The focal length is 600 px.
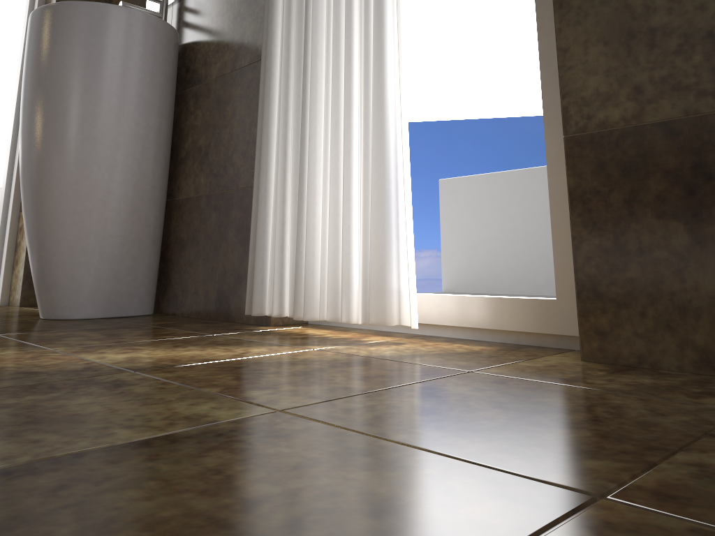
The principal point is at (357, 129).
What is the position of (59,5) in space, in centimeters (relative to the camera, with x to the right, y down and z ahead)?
(-87, -36, 176)

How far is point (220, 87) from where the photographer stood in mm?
1839

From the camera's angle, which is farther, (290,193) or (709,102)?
(290,193)

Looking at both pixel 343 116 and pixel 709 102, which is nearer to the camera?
pixel 709 102

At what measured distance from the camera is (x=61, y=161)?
1.68 meters

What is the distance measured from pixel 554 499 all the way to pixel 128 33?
170 centimetres

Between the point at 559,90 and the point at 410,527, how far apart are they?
82 cm

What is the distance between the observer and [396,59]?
4.30 ft

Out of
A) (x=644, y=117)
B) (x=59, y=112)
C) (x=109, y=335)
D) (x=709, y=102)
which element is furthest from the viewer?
(x=59, y=112)

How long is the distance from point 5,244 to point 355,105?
1.79 meters

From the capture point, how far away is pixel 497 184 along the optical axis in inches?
160

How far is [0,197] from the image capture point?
2.48 metres

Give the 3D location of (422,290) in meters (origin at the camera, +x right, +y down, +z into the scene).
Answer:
(1.64, 4.05, 15.15)

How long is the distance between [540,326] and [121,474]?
2.77ft

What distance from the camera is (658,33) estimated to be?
93 cm

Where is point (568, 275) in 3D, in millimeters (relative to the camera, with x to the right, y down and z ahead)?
(375, 260, 1075)

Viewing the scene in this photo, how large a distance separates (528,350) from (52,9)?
61.8 inches

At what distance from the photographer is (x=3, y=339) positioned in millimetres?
1223

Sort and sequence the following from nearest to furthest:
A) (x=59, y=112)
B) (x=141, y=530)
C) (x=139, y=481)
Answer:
1. (x=141, y=530)
2. (x=139, y=481)
3. (x=59, y=112)

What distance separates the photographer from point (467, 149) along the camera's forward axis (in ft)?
51.5

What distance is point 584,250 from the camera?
3.14 ft

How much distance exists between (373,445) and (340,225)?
81 cm

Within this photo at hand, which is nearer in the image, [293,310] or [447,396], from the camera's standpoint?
[447,396]
